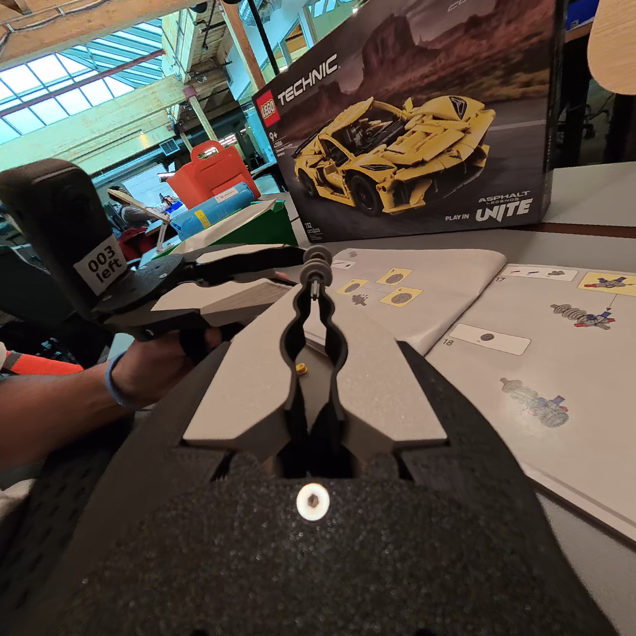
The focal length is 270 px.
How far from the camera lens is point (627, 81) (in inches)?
7.44

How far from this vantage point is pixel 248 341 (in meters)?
0.095

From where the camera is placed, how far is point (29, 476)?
0.986 ft

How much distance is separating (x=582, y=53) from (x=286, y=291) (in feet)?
6.584

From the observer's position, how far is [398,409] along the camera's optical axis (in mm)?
71

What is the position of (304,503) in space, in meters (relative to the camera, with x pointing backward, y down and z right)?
(-0.051, 0.036, -0.003)

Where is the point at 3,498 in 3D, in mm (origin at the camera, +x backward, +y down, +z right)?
(-218, 147, -257)

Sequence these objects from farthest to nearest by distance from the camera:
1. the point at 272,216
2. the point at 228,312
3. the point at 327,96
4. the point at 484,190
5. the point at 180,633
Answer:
the point at 272,216 → the point at 327,96 → the point at 484,190 → the point at 228,312 → the point at 180,633

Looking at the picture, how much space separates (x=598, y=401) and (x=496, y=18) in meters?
0.320

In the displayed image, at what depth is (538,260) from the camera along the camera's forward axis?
26.8 centimetres

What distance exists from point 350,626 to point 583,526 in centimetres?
15.6

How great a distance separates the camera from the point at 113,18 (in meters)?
3.493

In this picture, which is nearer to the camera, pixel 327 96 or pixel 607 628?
pixel 607 628

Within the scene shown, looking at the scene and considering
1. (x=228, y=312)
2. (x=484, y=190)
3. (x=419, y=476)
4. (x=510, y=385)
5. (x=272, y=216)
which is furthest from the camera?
(x=272, y=216)

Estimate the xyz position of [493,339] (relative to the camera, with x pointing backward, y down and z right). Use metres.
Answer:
(-0.213, 0.017, 0.140)

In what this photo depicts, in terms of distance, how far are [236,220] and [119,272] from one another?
0.319 m

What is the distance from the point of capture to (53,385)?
27.0 centimetres

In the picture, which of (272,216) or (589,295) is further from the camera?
(272,216)

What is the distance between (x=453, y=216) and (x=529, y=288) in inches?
6.43

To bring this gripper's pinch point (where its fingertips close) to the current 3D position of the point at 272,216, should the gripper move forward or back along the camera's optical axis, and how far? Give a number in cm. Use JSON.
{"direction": "forward", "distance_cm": 35.3}

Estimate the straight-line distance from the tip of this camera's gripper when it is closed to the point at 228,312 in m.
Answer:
0.053

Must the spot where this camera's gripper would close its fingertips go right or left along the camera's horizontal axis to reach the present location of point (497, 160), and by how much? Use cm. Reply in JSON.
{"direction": "right", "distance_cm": 19.8}

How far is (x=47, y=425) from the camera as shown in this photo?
0.268 metres

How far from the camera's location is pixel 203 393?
0.076m

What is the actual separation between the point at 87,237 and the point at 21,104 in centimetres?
772.6

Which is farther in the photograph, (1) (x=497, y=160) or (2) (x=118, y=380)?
(1) (x=497, y=160)

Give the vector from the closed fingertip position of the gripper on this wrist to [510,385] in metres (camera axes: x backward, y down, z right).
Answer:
(-0.028, 0.061, 0.131)
